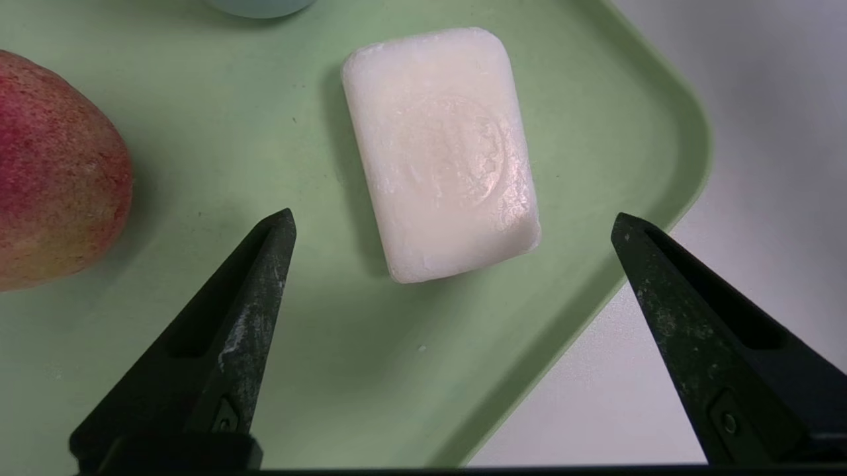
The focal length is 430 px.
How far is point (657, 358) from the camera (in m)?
0.196
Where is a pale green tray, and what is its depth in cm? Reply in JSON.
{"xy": [278, 133], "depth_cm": 17.0}
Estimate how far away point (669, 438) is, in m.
0.201
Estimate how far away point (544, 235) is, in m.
0.184
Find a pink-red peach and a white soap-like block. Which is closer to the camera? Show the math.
Pink-red peach: pixel (56, 172), depth: about 11.9 cm
White soap-like block: pixel (440, 153), depth: about 15.0 cm
Depths: 11.9 < 15.0
Answer: pink-red peach
